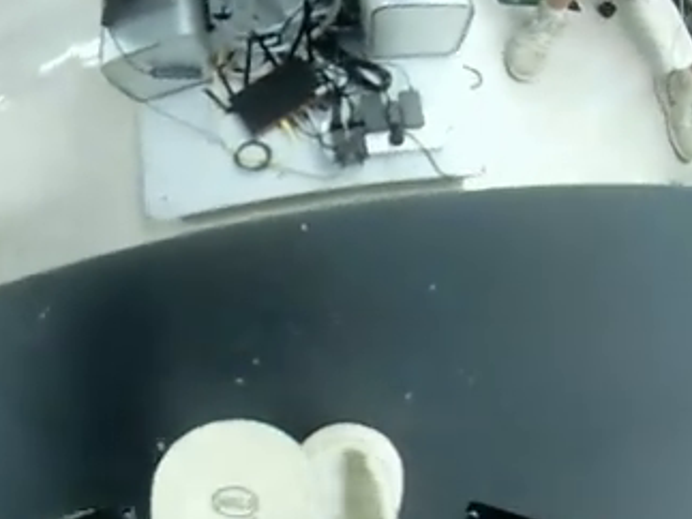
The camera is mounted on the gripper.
Depth estimate for the spot at (641,136), please. I need it in inches. A rough figure will do. Answer in JSON.
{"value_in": 44}

Estimate how far the spot at (585,138) lies from the spot at (193,63) in the physical scene. I need it in inches. A rough figure will do. Answer in JSON.
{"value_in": 39}

Give me the range from the camera to the spot at (594,511). I need it in inches. A rough figure will do. Answer in JSON.
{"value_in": 12}

Is it more than 8 in from the camera to the spot at (103,423)? Answer in JSON.
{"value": true}

